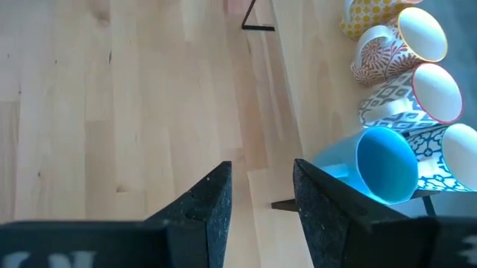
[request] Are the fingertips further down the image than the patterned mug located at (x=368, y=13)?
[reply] yes
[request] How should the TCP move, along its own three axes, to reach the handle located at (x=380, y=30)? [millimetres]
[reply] 181 millimeters to the right, 72 millimeters up, 258 millimeters forward
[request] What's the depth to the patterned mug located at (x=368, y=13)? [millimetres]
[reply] 374 millimeters
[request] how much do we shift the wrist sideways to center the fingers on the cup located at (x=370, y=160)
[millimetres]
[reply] 165 millimeters to the right
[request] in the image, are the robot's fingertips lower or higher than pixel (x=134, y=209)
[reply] higher
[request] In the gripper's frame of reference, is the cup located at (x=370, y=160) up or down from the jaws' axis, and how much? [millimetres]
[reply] 91 millimeters down
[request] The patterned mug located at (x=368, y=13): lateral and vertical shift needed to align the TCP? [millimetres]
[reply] 192 millimeters to the right, 99 millimeters up
